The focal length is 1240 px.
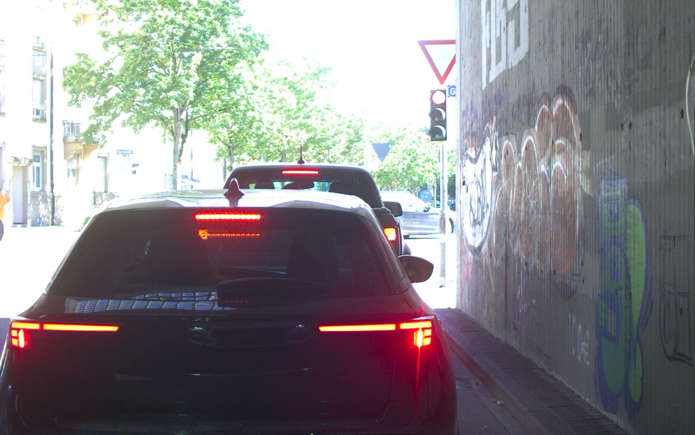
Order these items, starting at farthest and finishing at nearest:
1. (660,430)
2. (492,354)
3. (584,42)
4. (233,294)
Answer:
(492,354)
(584,42)
(660,430)
(233,294)

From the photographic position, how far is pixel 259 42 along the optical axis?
57.7 meters

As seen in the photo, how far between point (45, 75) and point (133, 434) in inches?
2223

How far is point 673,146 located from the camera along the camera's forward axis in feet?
21.3

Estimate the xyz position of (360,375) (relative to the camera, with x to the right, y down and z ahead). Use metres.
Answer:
(0.05, 0.57, 4.38)

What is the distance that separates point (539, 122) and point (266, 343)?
6.78 meters

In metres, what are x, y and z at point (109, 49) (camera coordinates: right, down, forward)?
(-12.61, -8.69, 66.50)

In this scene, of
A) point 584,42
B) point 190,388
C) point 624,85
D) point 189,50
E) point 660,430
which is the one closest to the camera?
point 190,388

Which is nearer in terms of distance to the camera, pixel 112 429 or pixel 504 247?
pixel 112 429

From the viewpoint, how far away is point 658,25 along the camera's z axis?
6928 millimetres

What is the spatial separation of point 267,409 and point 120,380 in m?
0.52

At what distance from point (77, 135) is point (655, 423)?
57180mm

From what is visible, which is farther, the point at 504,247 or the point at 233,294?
the point at 504,247

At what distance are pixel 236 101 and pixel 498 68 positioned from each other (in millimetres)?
48170

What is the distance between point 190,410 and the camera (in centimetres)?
433

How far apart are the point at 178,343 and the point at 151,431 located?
1.06 feet

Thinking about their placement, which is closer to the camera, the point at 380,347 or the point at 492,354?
the point at 380,347

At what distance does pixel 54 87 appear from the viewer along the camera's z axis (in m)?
60.0

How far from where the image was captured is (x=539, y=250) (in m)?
10.7

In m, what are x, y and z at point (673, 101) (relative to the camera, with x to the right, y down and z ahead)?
(1.75, -0.59, 6.62)

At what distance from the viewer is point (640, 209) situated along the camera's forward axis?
7.25 m

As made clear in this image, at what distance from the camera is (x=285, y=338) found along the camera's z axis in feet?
14.0

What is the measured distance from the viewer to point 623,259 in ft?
24.9
